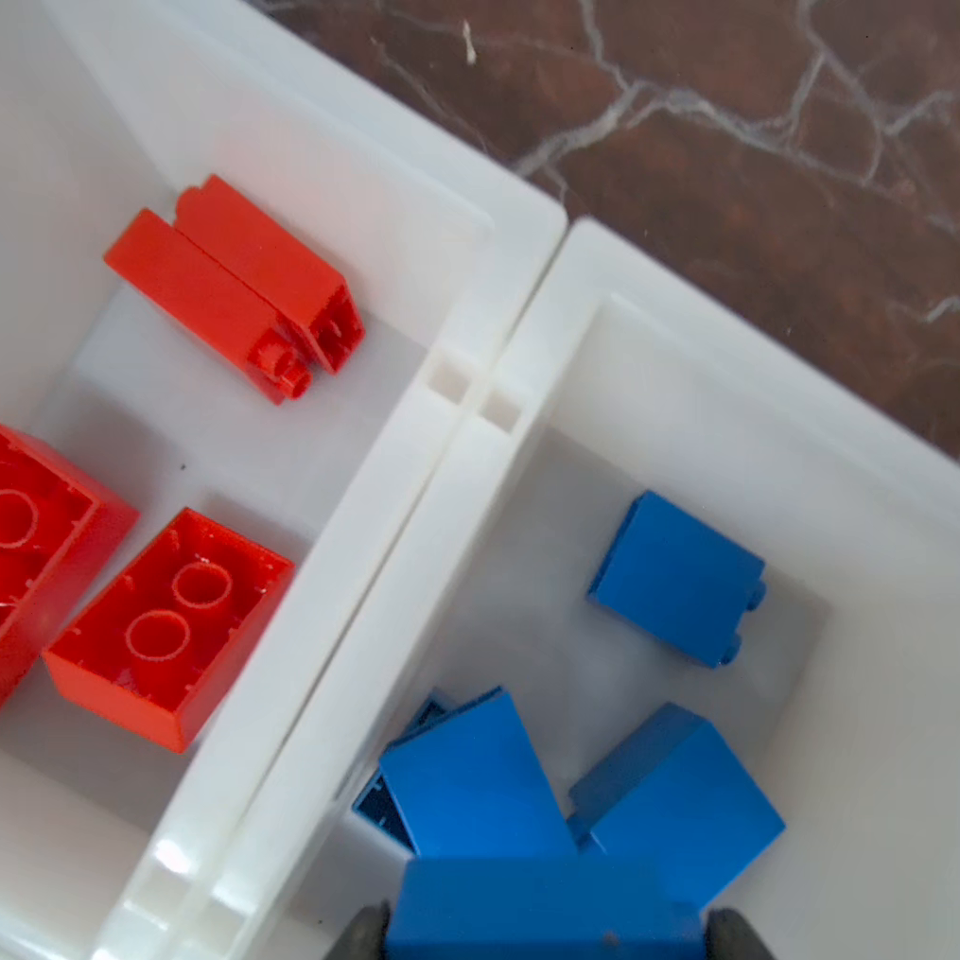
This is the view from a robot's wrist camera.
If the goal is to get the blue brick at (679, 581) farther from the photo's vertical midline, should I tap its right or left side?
left
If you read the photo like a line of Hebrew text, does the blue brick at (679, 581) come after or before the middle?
before
